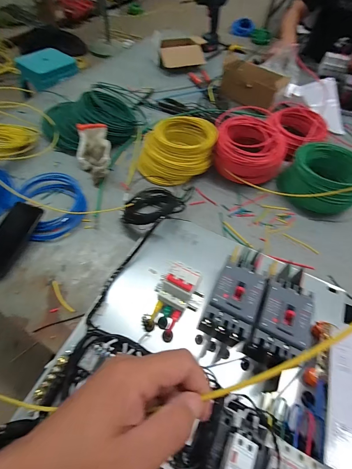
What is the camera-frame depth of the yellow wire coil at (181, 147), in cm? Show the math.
Edge pixels: (137, 159), (211, 159)
Physical size across the view ≈ 20.0 cm
Size in the image = 211 - 137 = 74 px
Focal length ≈ 250 px
Depth = focal length · physical size / size in the image = 250 · 20.0 / 74 = 67.6 cm
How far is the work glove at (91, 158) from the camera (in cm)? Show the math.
Edge pixels: (96, 123), (95, 186)
Physical size across the view ≈ 16.6 cm
Size in the image = √((96 - 95)² + (186 - 123)²) = 63 px
Depth = focal length · physical size / size in the image = 250 · 16.6 / 63 = 65.9 cm
